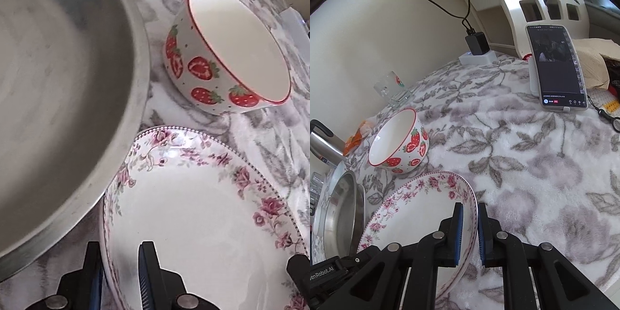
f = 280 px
When the spot at (179, 238) and the strawberry bowl seen at (230, 50) are compared by camera distance, the farther is the strawberry bowl seen at (230, 50).
The camera sees the spot at (299, 20) at a depth of 0.416 m.
The nearer to the camera, of the spot at (18, 51) and the spot at (168, 134), is the spot at (18, 51).
The camera is separated from the spot at (67, 126) by 0.127 m.
The range from the camera to the spot at (33, 170) is 0.115 m.
Taking depth into account, the strawberry bowl seen at (230, 50) and the spot at (179, 238) are 0.188 m apart.
The spot at (128, 74) sits 0.122 m from the camera.
